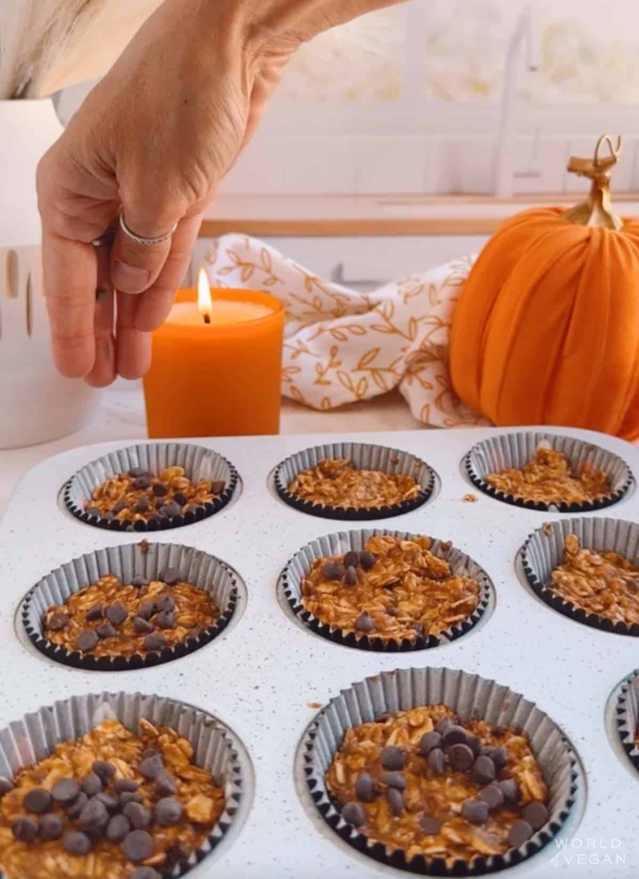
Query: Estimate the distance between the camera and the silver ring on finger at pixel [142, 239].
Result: 502 mm
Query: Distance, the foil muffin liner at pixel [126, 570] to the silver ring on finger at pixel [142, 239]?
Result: 123 mm
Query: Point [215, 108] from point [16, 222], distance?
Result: 129 mm
